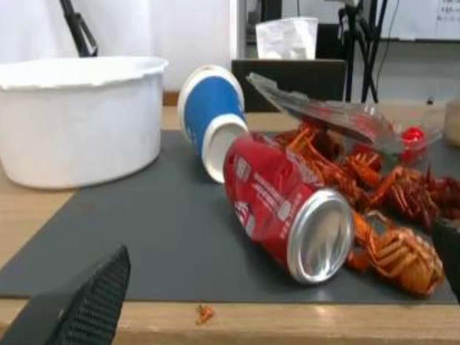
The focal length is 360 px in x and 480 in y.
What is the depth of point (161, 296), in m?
0.256
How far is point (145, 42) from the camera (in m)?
0.811
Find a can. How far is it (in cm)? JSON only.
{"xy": [296, 217], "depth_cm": 24.3}
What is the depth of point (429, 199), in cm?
33.3
